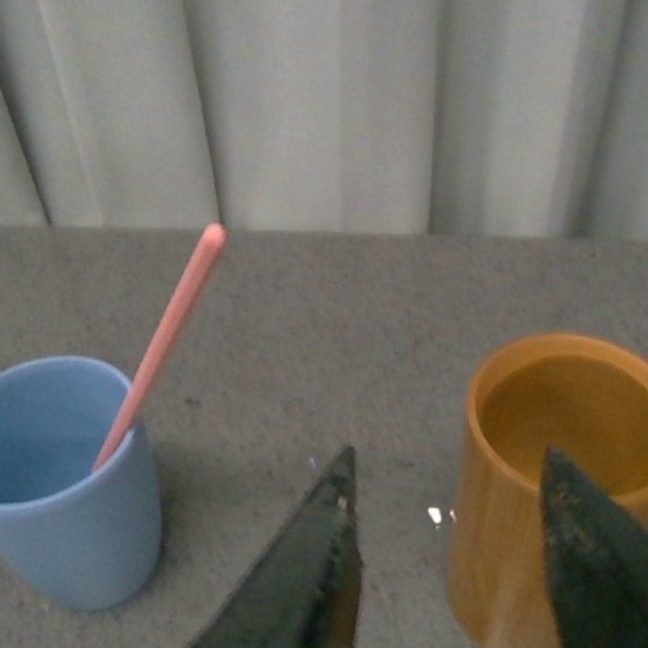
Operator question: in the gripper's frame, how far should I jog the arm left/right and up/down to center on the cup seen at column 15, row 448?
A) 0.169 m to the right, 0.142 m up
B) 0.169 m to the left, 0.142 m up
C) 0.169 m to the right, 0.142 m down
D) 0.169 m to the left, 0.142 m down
D) 0.169 m to the left, 0.142 m down
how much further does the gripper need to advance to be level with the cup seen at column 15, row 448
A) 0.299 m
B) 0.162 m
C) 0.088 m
B) 0.162 m
